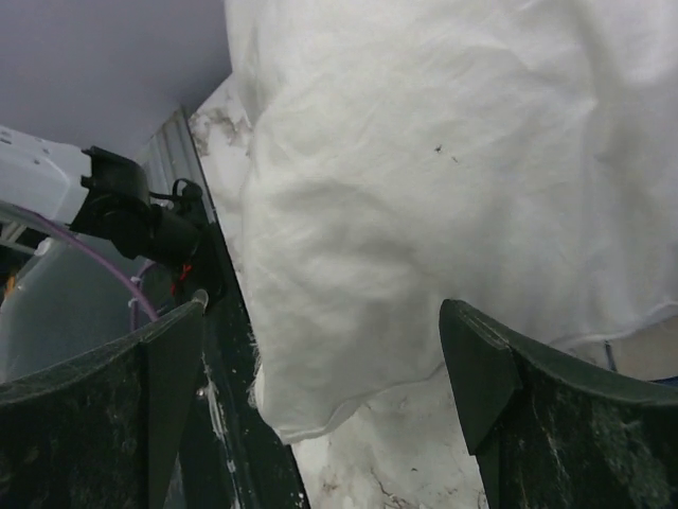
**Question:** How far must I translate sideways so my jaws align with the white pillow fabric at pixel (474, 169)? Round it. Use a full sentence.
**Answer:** I need to move sideways to line up with the white pillow fabric, and the move is 6 cm to the right.

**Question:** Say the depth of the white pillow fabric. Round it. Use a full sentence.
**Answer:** The camera depth at the white pillow fabric is 15 cm.

